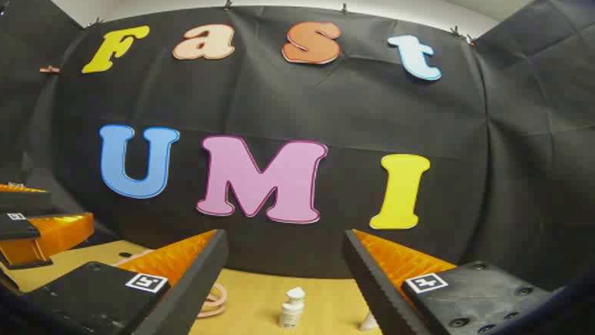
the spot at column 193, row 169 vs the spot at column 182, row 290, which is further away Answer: The spot at column 193, row 169
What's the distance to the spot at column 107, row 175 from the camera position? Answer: Around 63.2 cm
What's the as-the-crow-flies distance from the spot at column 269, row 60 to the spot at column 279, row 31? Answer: Around 16.1 cm
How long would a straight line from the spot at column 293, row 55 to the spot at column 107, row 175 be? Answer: Around 85.1 cm
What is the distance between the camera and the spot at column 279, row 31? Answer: Around 70.5 cm
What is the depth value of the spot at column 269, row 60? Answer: Around 69.5 cm
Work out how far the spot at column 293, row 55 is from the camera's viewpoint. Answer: Around 69.9 cm
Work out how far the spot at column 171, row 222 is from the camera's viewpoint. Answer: Around 68.9 cm
